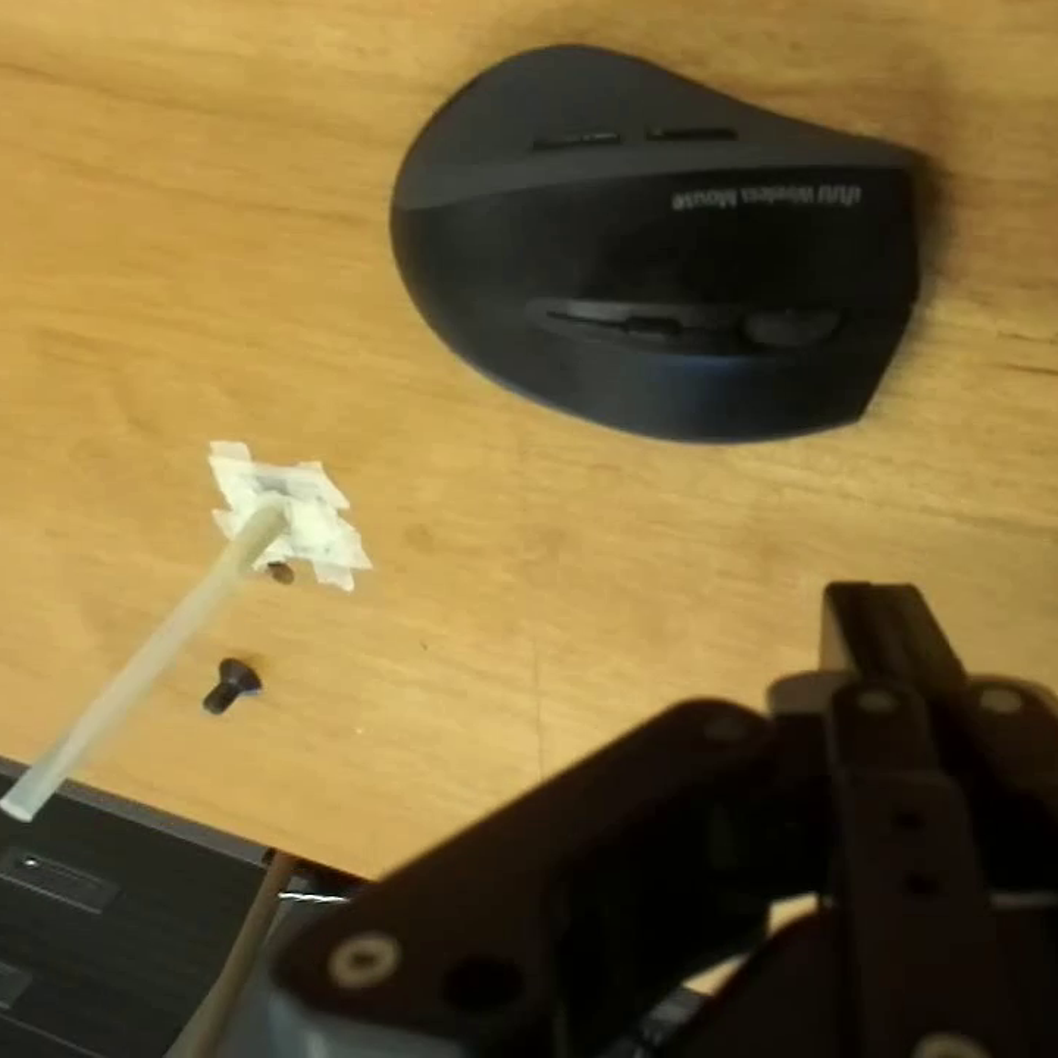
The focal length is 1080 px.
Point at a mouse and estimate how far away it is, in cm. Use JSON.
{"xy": [669, 252], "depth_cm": 17.4}
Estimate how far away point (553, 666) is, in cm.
30.7
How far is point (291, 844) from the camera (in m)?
0.42
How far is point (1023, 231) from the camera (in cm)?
19.0
